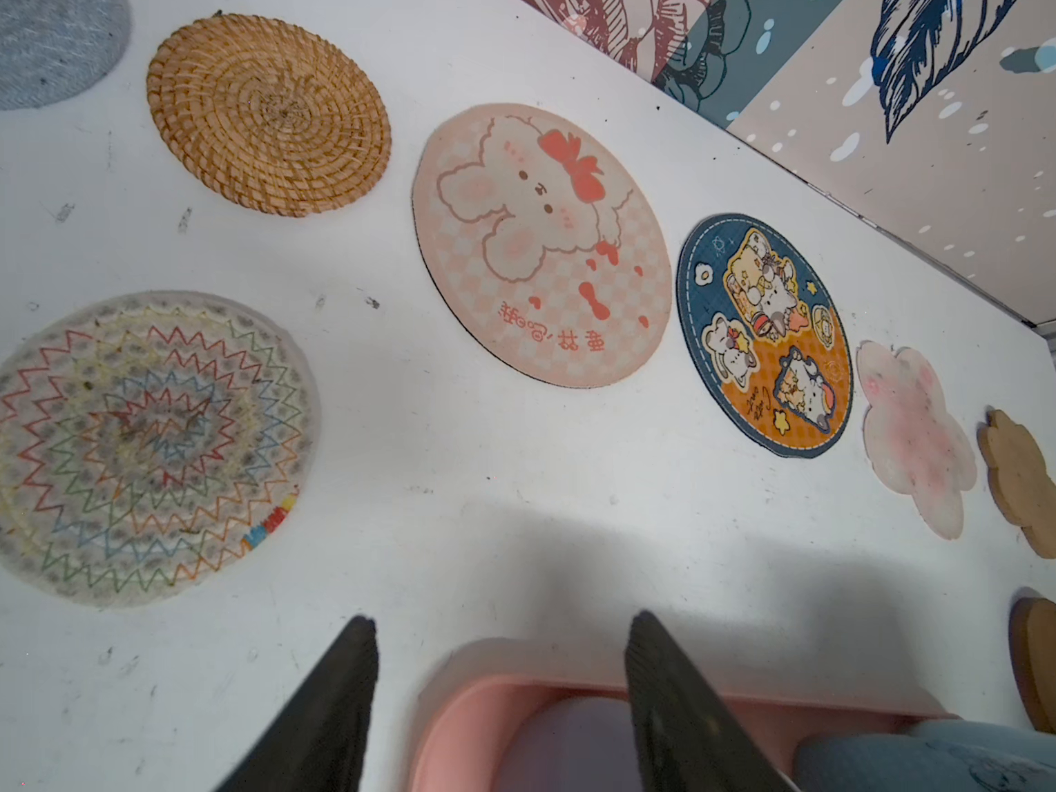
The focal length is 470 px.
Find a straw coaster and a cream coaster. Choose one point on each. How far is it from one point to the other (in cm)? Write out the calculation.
Straw coaster: pixel (269, 114), depth ≈ 22.7 cm
Cream coaster: pixel (137, 447), depth ≈ 16.8 cm
Gap across the image ≈ 14.4 cm
Depth gap = 22.7 - 16.8 = 5.9 cm
Straight-line distance = √(gap across the image² + depth gap²) = √(14.4² + 5.9²) = 15.6 cm
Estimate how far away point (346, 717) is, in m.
0.077
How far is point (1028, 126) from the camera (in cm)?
41.2
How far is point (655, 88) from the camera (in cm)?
37.9
